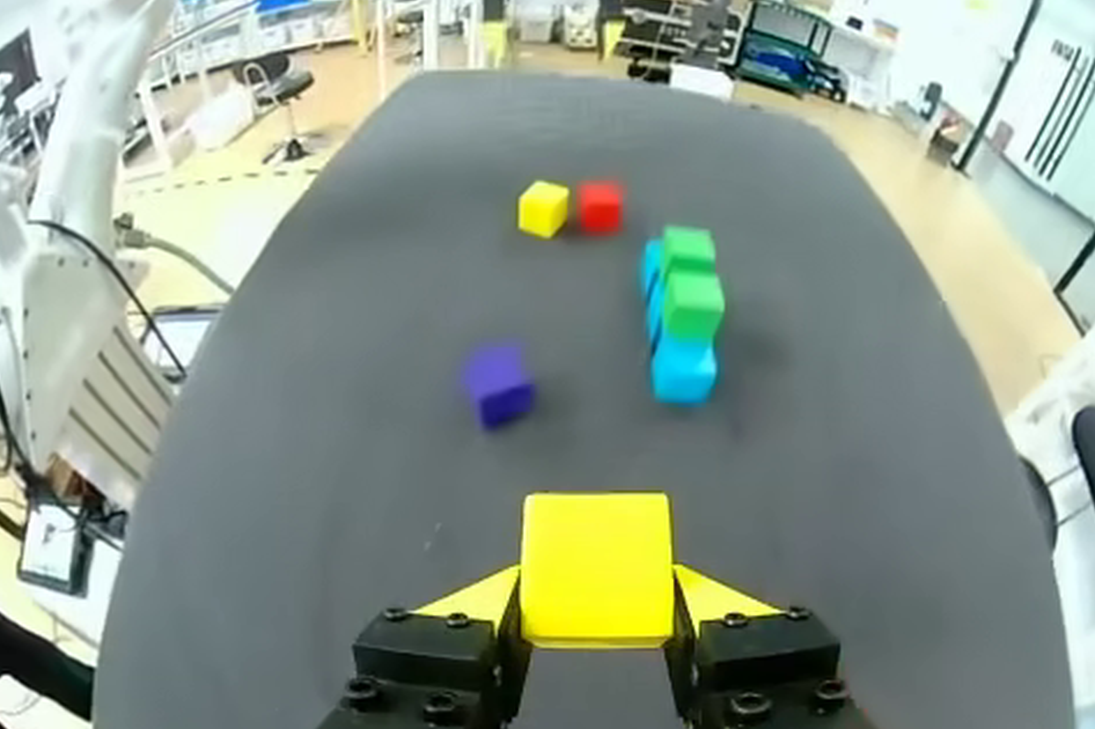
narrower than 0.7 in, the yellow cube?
no

